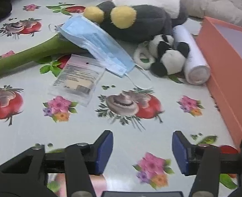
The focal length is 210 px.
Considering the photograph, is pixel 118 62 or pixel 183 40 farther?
pixel 183 40

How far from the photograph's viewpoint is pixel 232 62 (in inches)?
14.56

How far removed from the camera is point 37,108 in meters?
0.326

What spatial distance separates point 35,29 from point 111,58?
0.739 feet

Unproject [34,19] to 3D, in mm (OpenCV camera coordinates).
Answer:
(-247, -217, 510)

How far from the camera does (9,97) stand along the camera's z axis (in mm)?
325

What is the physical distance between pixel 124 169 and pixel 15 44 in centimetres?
37.2

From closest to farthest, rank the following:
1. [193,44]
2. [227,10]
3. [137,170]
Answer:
[137,170] → [193,44] → [227,10]

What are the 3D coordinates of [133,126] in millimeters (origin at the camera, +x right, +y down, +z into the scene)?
(20, 46, 339)

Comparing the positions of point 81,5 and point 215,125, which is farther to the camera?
point 81,5

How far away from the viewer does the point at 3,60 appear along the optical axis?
1.143ft

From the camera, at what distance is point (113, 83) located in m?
0.404

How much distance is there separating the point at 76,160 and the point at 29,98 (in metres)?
0.283

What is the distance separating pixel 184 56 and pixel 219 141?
20.6cm

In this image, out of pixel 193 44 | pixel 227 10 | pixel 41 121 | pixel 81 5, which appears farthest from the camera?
pixel 227 10

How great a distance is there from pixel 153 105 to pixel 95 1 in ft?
1.555

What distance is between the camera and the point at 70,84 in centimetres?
37.5

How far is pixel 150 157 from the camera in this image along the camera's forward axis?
0.300 m

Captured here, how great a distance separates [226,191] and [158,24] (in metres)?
0.378

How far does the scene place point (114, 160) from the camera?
0.287 metres

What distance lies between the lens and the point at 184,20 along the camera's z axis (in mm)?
556

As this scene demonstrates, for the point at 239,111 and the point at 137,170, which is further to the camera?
the point at 239,111

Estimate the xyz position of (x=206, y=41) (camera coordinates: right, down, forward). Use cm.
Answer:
(21.5, -14.5, 47.2)
